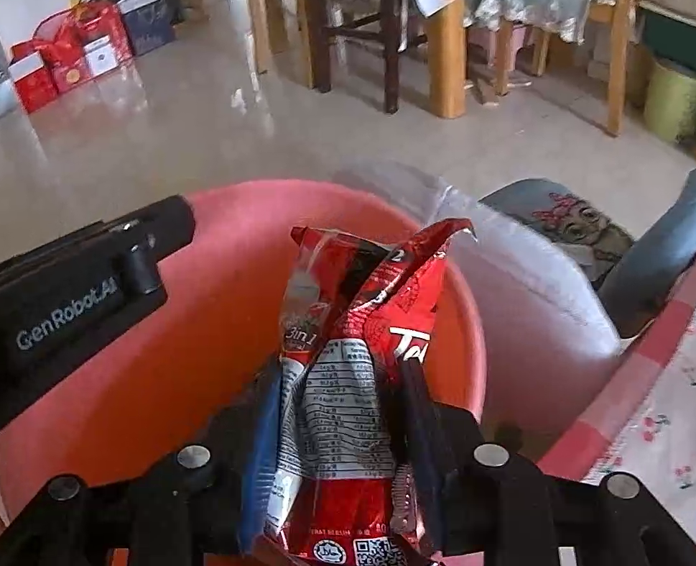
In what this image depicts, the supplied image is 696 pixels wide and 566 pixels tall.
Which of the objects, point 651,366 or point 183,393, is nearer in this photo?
point 651,366

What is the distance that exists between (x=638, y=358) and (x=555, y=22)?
46.90 inches

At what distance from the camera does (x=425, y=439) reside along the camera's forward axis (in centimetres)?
8.6

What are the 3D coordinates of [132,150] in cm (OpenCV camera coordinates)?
(-79.4, -47.8, 144.0)

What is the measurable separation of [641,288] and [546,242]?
0.318 ft

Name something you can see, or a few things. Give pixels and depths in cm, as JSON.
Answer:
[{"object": "bin", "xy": [230, 217], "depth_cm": 23.5}, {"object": "crumpled red snack wrapper", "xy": [367, 289], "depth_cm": 11.5}]

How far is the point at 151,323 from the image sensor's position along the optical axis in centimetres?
24.4

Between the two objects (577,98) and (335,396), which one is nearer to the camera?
(335,396)

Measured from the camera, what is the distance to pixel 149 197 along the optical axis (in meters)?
1.212

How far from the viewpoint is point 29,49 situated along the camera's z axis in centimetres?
182.2

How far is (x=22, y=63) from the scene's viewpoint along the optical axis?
179.9cm

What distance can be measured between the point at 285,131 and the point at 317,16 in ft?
1.338

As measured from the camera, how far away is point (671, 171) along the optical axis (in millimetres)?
1012

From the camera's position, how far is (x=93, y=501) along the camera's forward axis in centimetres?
6.6

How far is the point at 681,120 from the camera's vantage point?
1019 millimetres

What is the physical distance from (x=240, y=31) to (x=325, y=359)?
8.947 ft

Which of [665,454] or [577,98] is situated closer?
[665,454]

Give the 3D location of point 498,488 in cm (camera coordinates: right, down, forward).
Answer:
(2.6, 3.6, 6.8)
